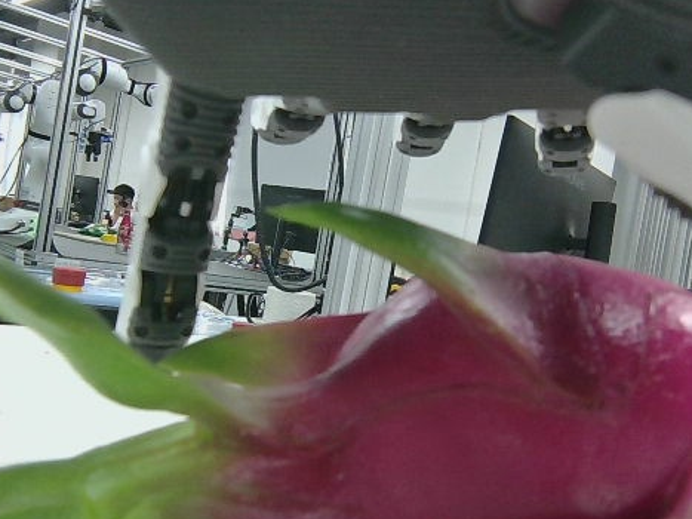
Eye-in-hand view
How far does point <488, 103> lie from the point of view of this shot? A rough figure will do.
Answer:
99 millimeters.
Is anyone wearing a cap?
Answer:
Yes, a dark cap.
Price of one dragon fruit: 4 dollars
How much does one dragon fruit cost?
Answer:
One dragon fruit costs 4 dollars.
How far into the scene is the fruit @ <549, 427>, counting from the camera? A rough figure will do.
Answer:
113 millimeters.
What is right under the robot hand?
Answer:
A pink dragon fruit with green tips is right under the robot hand.
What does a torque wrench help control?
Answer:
It helps control how tightly a bolt or nut is turned.
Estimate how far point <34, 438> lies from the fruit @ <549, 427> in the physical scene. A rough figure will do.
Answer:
239 millimeters.
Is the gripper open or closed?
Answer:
The gripper is open, with its fingers spread apart.
